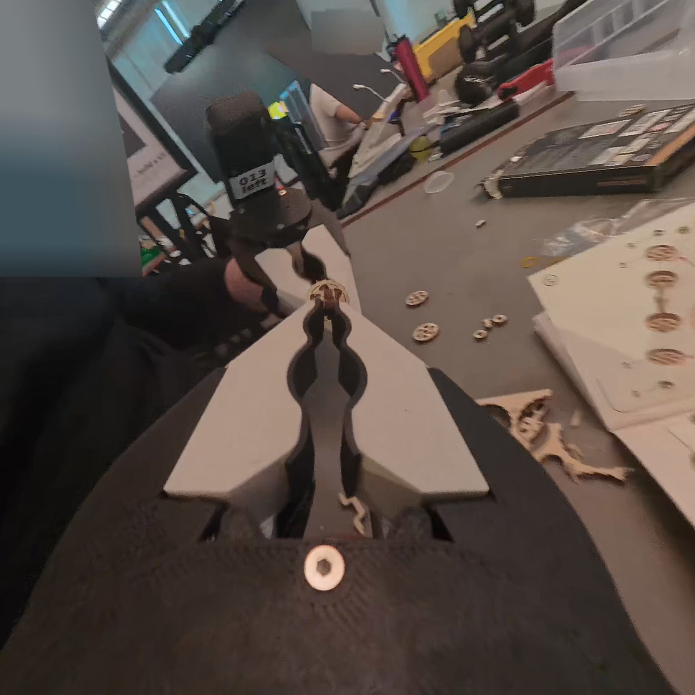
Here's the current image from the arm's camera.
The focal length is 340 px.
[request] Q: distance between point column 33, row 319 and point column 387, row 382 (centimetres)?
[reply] 25.3
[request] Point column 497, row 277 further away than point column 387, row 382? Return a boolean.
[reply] true
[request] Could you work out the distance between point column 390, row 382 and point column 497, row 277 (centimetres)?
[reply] 25.8
